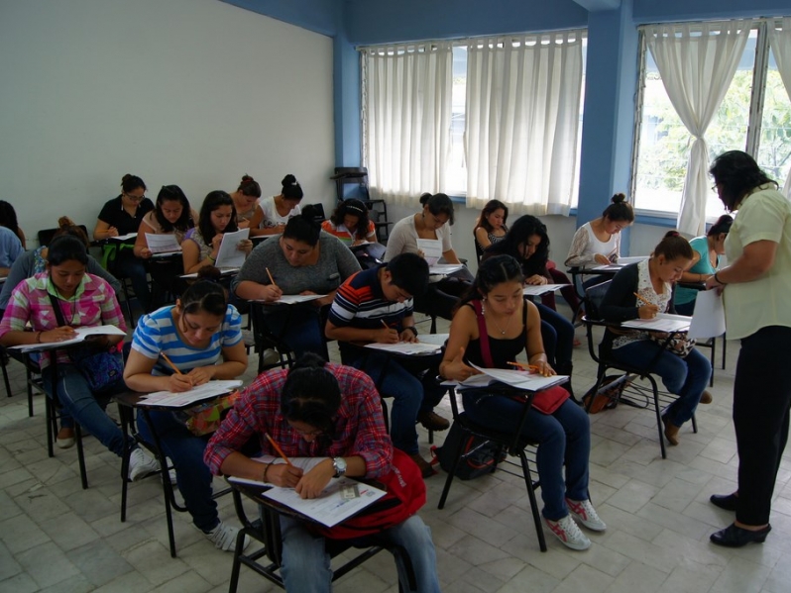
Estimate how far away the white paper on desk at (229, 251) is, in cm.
458.2
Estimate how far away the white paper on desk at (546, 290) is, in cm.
436.3
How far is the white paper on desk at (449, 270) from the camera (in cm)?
484.8
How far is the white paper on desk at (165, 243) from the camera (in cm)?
509.2
